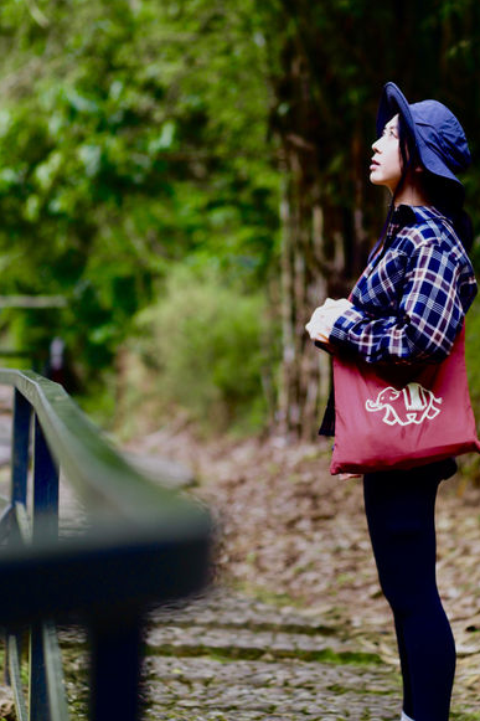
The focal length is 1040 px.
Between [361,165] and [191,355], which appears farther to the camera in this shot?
[191,355]

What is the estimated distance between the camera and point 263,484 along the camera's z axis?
24.8 ft

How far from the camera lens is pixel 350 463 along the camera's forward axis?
8.28 feet

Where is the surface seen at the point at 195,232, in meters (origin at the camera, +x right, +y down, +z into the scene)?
(-0.51, -1.45, 11.78)

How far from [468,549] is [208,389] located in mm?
5658

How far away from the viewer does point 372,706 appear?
3571 mm

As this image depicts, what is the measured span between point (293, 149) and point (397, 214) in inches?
215

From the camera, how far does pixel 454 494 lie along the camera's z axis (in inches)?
239

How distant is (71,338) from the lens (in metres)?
14.3

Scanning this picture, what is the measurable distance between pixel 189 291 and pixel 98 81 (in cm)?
279

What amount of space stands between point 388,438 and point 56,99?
7021 mm

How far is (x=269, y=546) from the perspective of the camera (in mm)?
6162

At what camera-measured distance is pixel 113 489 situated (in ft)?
3.34

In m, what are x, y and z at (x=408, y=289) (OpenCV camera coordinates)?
(0.41, -0.17, 2.49)

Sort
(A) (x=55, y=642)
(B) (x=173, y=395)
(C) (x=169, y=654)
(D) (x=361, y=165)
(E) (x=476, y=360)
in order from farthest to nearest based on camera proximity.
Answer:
(B) (x=173, y=395), (D) (x=361, y=165), (E) (x=476, y=360), (C) (x=169, y=654), (A) (x=55, y=642)

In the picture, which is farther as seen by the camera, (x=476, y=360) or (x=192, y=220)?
(x=192, y=220)

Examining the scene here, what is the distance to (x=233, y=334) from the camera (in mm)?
10551

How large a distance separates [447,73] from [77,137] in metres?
3.60

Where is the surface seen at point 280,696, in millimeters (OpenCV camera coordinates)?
(142, 1152, 3667)

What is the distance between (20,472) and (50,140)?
6850 mm

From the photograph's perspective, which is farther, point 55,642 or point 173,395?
point 173,395

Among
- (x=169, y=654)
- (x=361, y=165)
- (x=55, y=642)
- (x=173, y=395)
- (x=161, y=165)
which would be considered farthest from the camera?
(x=173, y=395)

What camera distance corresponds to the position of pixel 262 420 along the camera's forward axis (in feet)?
32.0
